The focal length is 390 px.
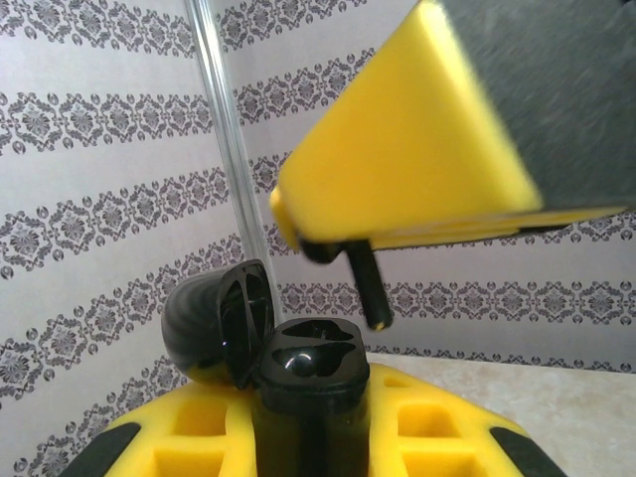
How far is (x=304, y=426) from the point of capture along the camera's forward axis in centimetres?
6.0

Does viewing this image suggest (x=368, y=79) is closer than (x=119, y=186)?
Yes

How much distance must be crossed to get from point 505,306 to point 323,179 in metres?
0.67

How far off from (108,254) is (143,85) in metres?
0.27

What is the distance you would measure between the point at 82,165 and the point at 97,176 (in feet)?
0.08

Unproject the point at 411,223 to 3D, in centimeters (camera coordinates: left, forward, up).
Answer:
(-1.6, 6.3, 0.3)

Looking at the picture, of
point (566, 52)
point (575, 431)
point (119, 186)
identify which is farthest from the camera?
point (119, 186)

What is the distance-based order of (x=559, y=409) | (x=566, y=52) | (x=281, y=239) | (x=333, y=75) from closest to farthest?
(x=566, y=52)
(x=559, y=409)
(x=333, y=75)
(x=281, y=239)

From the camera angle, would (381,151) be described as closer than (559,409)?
Yes

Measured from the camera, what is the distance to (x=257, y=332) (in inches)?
3.13

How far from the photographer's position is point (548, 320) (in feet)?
2.02

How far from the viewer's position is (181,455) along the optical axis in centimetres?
5.4

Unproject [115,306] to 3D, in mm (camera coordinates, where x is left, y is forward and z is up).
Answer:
(279, 553, -92)

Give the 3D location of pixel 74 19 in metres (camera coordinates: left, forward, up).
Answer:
(0.321, 0.522, 0.301)

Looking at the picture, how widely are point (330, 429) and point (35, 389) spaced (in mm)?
536

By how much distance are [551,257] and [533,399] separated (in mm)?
211

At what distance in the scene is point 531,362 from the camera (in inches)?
25.53

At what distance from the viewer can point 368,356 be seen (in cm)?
69.9

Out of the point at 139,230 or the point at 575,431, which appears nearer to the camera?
the point at 575,431

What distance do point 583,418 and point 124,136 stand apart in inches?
28.47

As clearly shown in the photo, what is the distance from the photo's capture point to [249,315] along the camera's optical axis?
0.08 metres

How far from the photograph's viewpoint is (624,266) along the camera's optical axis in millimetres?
549

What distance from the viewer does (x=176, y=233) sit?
658 millimetres
